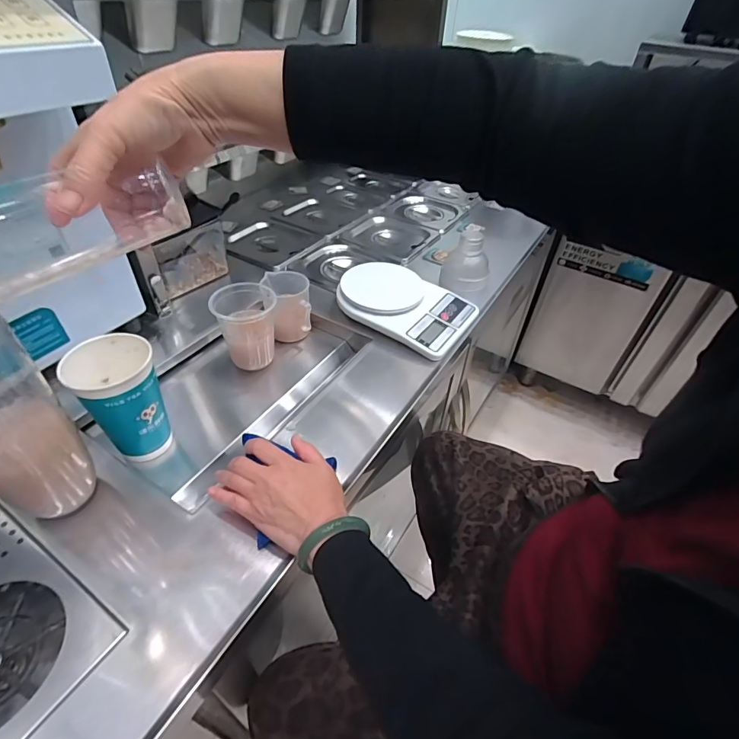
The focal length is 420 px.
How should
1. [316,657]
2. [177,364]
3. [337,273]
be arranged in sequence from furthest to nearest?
[337,273] > [177,364] > [316,657]

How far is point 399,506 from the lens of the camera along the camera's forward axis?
3.937 ft

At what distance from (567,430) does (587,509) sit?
3.869 ft

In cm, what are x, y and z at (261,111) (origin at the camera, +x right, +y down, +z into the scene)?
(-7.3, -17.5, 28.8)

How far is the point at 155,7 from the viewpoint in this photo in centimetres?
51.4

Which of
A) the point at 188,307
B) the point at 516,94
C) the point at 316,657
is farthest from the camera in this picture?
the point at 188,307

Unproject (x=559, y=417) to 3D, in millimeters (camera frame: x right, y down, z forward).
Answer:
(667, 167, 1485)

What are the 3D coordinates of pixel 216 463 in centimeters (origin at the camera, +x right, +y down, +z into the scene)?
(-18.7, 11.5, 51.9)

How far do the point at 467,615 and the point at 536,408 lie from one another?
1.178 m

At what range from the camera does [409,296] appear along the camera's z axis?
670mm

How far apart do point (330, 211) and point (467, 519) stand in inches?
27.27

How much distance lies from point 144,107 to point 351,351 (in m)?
0.470

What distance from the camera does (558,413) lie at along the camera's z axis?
4.928ft

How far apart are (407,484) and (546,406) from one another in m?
0.640

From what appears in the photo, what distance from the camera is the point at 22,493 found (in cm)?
38.4

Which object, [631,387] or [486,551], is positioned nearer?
[486,551]

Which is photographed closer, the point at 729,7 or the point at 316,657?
the point at 316,657

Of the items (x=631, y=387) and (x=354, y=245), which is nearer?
(x=354, y=245)

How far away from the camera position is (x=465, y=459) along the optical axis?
0.654 metres

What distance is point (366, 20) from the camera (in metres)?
1.116

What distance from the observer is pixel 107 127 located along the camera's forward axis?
0.824ft

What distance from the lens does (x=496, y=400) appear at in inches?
59.57

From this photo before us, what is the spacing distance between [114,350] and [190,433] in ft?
0.787
